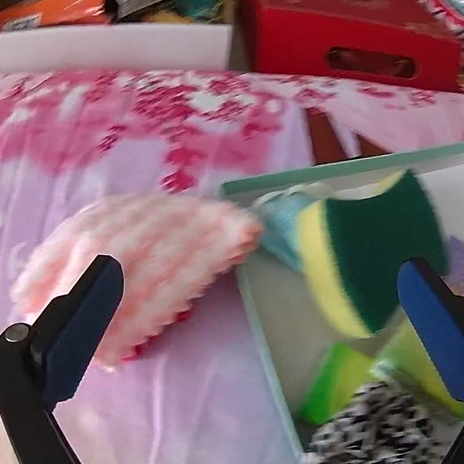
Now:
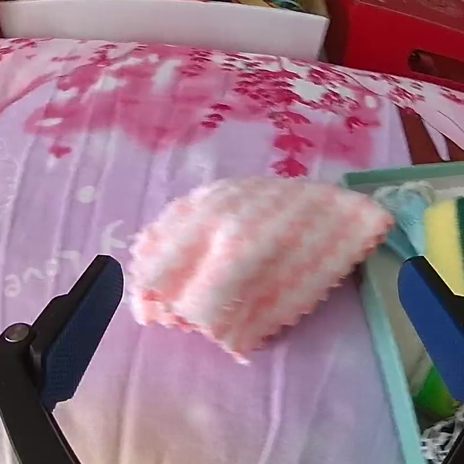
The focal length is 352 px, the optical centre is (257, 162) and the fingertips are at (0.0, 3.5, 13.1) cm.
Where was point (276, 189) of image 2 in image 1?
[140, 204]
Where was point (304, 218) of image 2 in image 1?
[159, 231]
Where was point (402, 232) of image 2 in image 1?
[280, 237]
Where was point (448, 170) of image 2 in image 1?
[350, 168]
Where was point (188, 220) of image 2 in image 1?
[57, 238]
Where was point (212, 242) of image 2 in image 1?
[71, 257]
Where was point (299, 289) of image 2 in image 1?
[156, 300]
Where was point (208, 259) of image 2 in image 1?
[66, 273]
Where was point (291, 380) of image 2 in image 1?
[171, 389]
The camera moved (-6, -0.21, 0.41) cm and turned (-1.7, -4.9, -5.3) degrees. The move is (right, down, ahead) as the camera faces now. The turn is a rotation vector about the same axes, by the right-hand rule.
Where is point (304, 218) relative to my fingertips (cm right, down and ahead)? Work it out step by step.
Match in image 1: (159, 231)
Lens distortion: small
Corrected for the turn = (159, 231) rotated by (1.7, 4.9, 5.3) degrees = (186, 211)
Shift in x = 186 − 304 = -118 px
Pixels from centre = 186 − 257 = -71 px
Depth = (focal length × move right − pixels from centre × move ahead) ÷ shift = (352 × (-6) − (-71) × 0.41) ÷ (-118) = (-2112 − (-29.11)) ÷ (-118) = -2082.89 ÷ (-118) = 17.7 cm
Right of the camera = (x − centre x) × depth ÷ focal length = (304 − 257) × 17.7 ÷ 352 = 2.4 cm
Down from the camera = (y − centre y) × depth ÷ focal length = (218 − 162) × 17.7 ÷ 352 = 2.8 cm
From the fingertips = (right, down, depth) − fingertips = (2.4, 2.8, 17.7) − (0.0, 3.5, 13.1) = (2.4, -0.7, 4.6) cm
Between the fingers? no
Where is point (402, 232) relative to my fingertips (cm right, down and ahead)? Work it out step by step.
Match in image 1: (280, 237)
Lens distortion: too large to triangulate
Depth ≈ 20.3 cm
Right of the camera ≈ 9.0 cm
Down from the camera ≈ 4.4 cm
From the fingertips = (right, down, depth) − fingertips = (9.0, 4.4, 20.3) − (0.0, 3.5, 13.1) = (9.0, 0.9, 7.2) cm
Between the fingers? no
